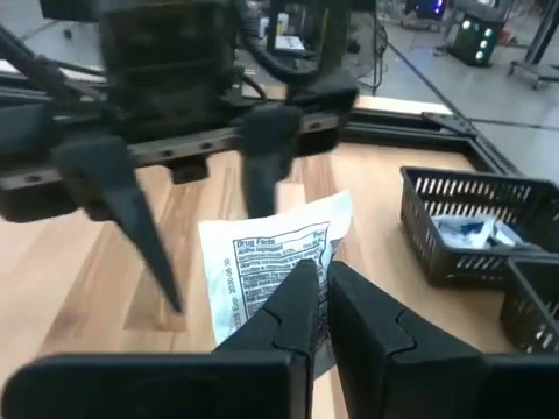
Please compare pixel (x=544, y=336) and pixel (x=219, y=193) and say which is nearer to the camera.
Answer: Pixel (x=544, y=336)
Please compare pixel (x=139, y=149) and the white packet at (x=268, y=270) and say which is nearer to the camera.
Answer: The white packet at (x=268, y=270)
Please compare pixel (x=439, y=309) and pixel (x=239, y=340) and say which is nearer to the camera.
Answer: Pixel (x=239, y=340)
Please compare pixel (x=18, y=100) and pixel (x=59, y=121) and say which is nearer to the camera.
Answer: Pixel (x=59, y=121)
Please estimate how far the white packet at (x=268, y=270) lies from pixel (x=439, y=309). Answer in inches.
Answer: 8.8 inches
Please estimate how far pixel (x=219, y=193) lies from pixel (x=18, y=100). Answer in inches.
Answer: 11.2 inches
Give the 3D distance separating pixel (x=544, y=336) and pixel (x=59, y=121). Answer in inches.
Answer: 11.4 inches
